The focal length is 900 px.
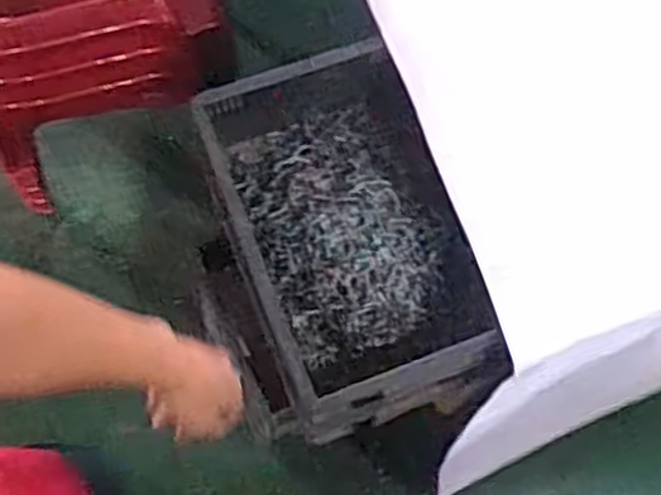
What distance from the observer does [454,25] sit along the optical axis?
115.3 centimetres

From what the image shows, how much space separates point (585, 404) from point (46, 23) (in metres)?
0.89

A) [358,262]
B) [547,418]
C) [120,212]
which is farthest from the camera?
[120,212]

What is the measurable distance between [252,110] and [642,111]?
0.56 meters

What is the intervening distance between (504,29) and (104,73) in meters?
0.52

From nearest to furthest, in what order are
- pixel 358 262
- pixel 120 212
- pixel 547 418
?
pixel 358 262 → pixel 547 418 → pixel 120 212

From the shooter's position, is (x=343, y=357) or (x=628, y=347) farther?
(x=628, y=347)

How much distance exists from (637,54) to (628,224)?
0.23m

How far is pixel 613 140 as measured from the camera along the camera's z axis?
3.982 ft

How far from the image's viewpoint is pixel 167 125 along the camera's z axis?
4.524 feet

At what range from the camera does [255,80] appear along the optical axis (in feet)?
3.04

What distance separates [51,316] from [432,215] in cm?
53.2

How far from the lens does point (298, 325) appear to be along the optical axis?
3.081ft

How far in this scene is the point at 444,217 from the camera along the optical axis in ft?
3.14

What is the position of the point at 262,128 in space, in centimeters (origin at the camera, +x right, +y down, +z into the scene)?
(-7.6, -13.2, 99.9)

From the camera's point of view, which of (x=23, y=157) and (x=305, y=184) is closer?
(x=305, y=184)

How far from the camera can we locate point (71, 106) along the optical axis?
101.4cm

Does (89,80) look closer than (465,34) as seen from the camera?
Yes

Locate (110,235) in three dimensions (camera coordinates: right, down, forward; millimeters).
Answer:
(-371, -20, 1526)

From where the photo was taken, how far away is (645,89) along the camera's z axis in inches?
48.12

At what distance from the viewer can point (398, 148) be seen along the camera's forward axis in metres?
0.99

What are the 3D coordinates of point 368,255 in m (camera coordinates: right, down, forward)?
(0.038, 0.008, 0.907)

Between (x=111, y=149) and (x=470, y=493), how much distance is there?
79.4cm
